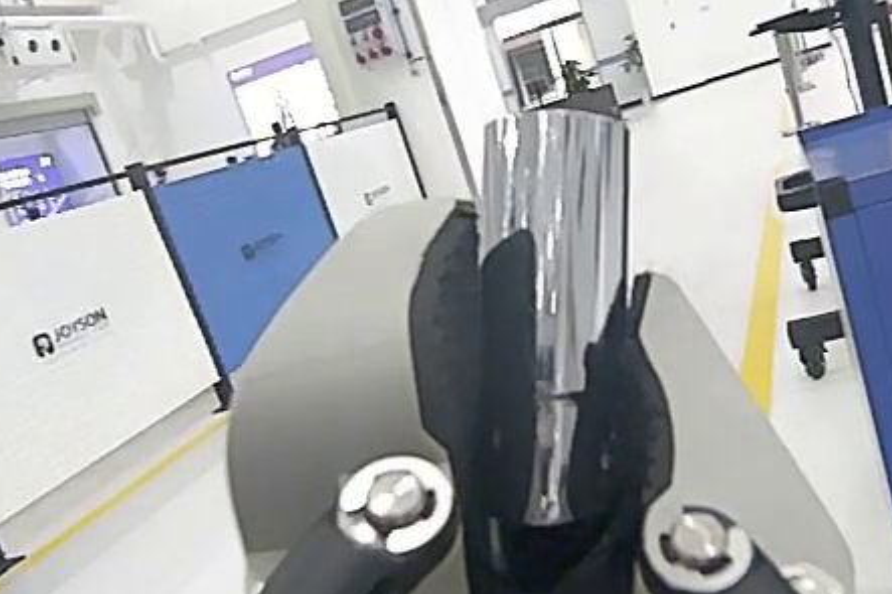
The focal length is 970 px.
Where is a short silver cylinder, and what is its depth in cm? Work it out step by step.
Pixel: (554, 176)
Edges: (553, 107), (553, 524)
Size in the image = 524 - 107 = 417 px
Real size: about 4.9 cm
Depth = focal length * real size / size in the image = 970 * 4.9 / 417 = 11.4 cm
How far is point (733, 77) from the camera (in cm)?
689.0
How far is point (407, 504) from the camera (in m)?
0.089
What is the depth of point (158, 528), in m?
3.128
